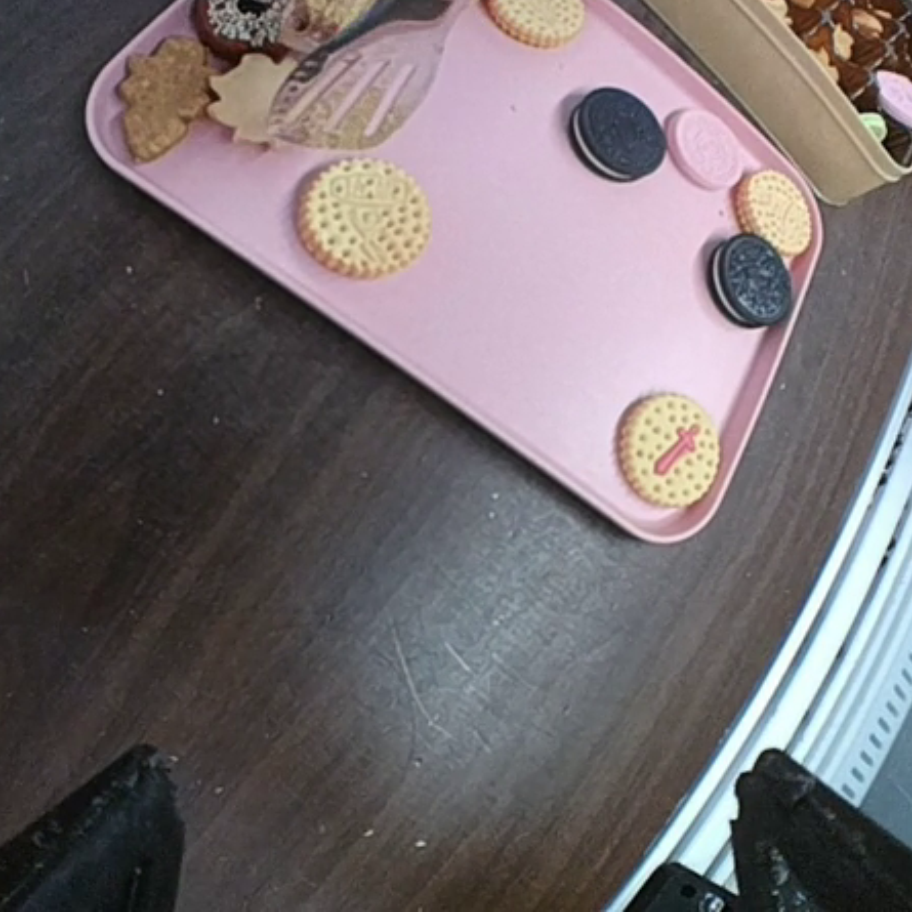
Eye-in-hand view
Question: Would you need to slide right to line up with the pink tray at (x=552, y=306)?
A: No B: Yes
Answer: B

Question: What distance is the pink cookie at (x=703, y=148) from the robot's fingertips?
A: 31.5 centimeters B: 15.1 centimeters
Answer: A

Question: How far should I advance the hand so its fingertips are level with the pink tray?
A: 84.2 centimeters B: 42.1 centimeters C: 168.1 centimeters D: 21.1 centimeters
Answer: D

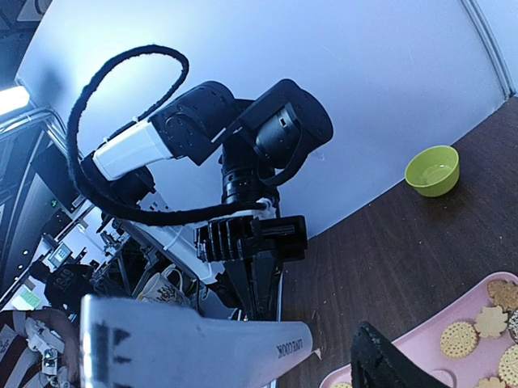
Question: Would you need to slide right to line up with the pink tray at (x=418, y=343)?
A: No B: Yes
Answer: B

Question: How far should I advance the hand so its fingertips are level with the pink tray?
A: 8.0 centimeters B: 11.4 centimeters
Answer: B

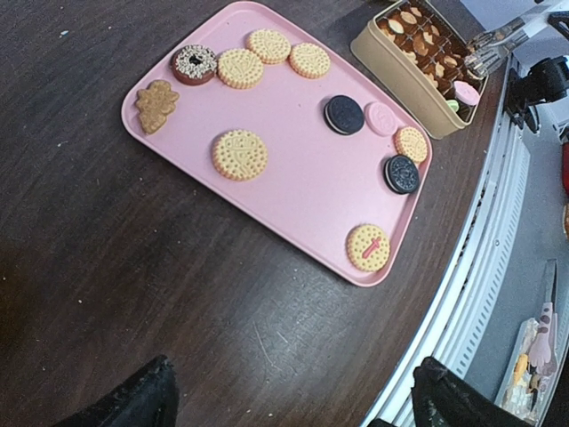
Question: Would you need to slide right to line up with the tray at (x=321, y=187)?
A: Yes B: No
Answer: A

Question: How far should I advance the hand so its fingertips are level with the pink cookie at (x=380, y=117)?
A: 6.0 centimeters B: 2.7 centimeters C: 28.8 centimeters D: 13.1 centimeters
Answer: C

